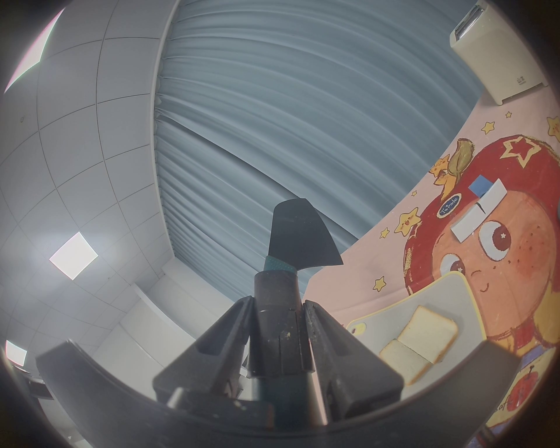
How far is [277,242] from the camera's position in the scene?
12.5 centimetres

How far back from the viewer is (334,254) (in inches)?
4.76

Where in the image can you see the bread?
[417,344]

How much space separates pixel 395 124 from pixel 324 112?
38.0 centimetres

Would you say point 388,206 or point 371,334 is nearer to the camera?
point 371,334

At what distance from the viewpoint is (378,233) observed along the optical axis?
40.9 centimetres

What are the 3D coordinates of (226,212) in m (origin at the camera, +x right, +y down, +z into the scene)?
(-0.533, -0.117, 1.447)

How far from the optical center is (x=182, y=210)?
179.1 cm

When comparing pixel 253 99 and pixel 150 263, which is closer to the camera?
pixel 253 99

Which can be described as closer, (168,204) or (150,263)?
(168,204)

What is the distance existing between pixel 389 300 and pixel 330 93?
0.901 m

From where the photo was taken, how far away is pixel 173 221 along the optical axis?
2.120m

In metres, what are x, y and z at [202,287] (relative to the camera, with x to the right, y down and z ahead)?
(-1.697, 1.403, 2.961)

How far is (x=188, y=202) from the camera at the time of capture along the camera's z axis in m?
1.626

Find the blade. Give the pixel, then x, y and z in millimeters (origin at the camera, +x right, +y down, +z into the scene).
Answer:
(301, 234), at (19, 9, 135)

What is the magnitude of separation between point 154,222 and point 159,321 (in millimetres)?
1987

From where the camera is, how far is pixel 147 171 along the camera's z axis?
156.2 centimetres

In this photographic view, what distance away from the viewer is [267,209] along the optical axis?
1197 millimetres

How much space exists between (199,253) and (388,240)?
8.405 feet
